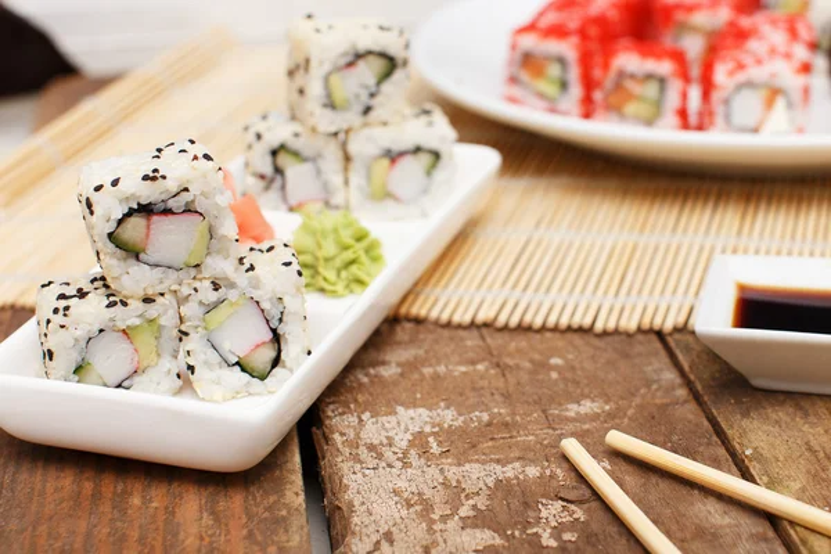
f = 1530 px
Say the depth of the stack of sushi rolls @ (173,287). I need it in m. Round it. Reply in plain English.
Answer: Measured from the camera, the stack of sushi rolls @ (173,287) is 0.40 meters away.
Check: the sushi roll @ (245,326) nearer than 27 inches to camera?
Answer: yes
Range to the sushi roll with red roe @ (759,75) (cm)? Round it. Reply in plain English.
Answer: Seen from the camera, the sushi roll with red roe @ (759,75) lies at a depth of 58 centimeters.
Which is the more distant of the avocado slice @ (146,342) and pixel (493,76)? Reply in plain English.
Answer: Of the pair the avocado slice @ (146,342) and pixel (493,76), the one farther out is pixel (493,76).
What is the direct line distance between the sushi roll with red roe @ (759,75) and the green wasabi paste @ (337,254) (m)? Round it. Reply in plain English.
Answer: The real-world distance between the sushi roll with red roe @ (759,75) and the green wasabi paste @ (337,254) is approximately 0.21 meters.
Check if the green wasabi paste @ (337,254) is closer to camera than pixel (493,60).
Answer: yes
